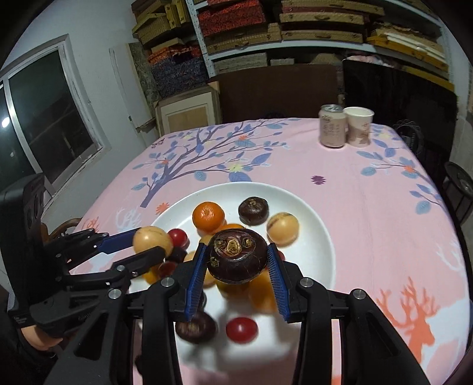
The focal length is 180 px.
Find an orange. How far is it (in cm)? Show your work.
Pixel: (207, 215)
Edge pixels: (197, 228), (219, 205)
Apparent span = √((219 − 197)² + (228 − 205)²) = 32 px
Physical span ≈ 4.3 cm
Depth = focal length × physical span / apparent span = 180 × 4.3 / 32 = 24.2 cm
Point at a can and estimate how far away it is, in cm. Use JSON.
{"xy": [332, 116], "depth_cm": 31.9}
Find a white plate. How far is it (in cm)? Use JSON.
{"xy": [312, 251], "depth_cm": 19.7}
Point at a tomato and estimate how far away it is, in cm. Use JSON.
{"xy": [242, 329], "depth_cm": 13.8}
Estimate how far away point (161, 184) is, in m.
0.404
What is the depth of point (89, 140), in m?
1.012
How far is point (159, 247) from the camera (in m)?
0.157
